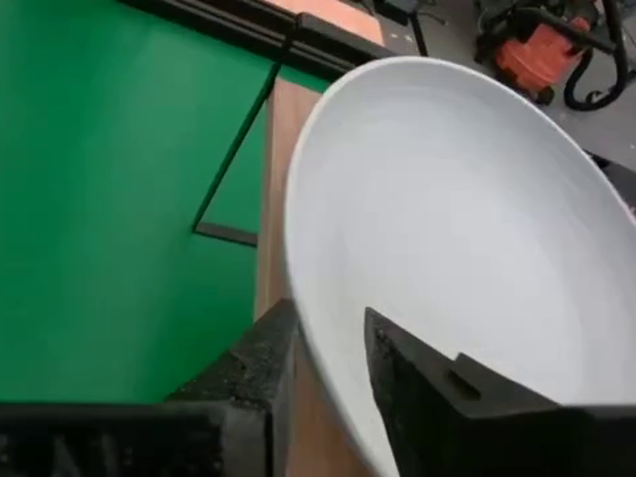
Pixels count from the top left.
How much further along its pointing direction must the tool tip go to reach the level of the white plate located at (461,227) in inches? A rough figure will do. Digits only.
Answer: 3
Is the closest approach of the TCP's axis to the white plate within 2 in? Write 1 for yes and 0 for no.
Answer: 0
